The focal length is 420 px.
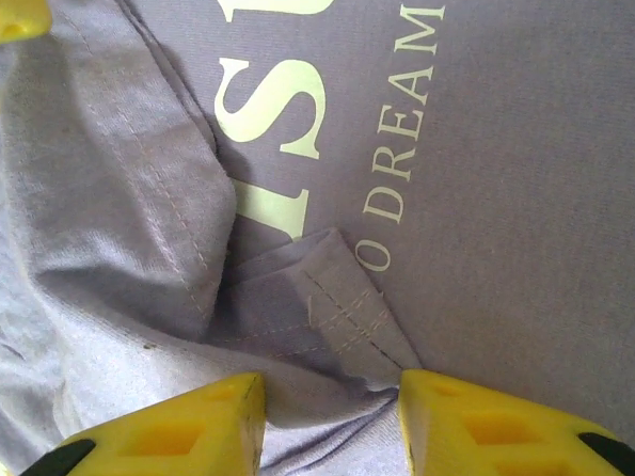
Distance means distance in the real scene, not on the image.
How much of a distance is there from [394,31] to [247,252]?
0.065 m

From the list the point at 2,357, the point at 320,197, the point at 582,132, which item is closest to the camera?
the point at 582,132

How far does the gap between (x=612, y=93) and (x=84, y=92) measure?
0.123 m

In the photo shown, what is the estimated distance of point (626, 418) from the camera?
73 millimetres

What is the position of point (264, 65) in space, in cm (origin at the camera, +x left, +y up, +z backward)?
(1.3, 4.1, -9.9)

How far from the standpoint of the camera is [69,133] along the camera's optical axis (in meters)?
0.111

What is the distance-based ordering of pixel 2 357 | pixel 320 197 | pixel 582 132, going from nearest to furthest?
pixel 582 132 < pixel 320 197 < pixel 2 357

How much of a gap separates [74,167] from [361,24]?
80mm

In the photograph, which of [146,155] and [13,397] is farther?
[13,397]

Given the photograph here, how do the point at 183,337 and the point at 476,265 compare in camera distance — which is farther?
the point at 183,337

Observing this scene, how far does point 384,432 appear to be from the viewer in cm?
9.8

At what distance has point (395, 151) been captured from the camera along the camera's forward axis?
0.284 ft

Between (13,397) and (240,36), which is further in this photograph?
(13,397)

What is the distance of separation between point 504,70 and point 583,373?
5.7 cm

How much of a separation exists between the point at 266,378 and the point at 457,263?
0.050 metres

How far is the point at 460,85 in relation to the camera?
77 millimetres

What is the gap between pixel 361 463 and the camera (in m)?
0.105

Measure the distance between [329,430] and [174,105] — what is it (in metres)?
0.094

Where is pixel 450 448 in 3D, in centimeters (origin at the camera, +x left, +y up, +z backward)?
(-2.0, -3.1, -6.1)

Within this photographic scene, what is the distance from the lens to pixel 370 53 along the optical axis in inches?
3.34

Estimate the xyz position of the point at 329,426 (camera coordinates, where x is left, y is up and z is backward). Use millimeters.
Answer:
(-3, -46, -102)

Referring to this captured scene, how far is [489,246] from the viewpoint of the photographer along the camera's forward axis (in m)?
0.080

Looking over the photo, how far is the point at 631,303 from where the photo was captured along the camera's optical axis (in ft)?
0.229
